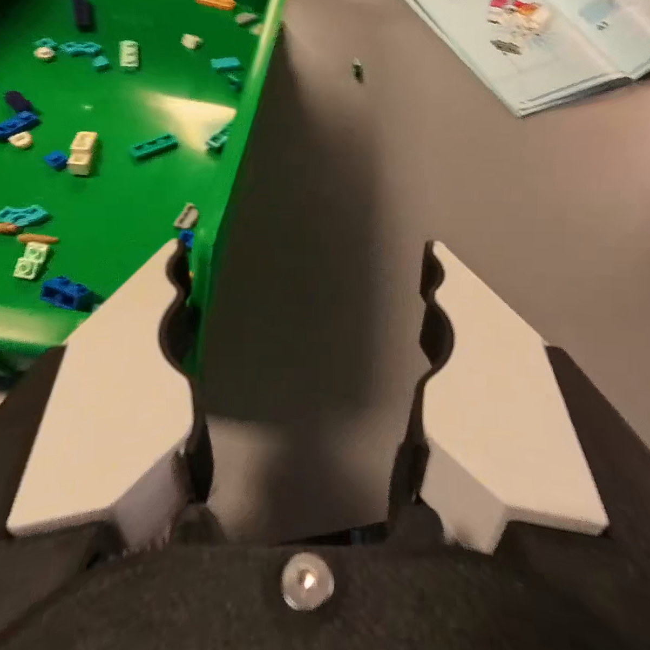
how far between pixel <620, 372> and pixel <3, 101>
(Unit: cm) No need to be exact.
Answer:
35cm
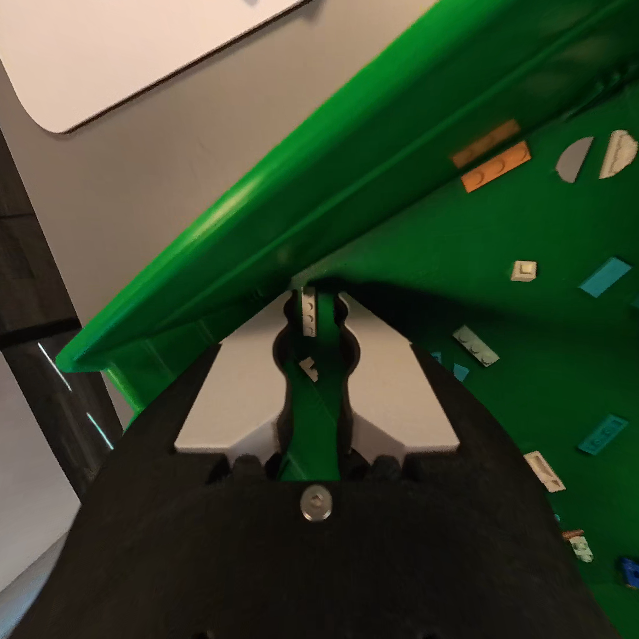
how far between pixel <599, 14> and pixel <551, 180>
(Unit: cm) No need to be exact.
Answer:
7cm
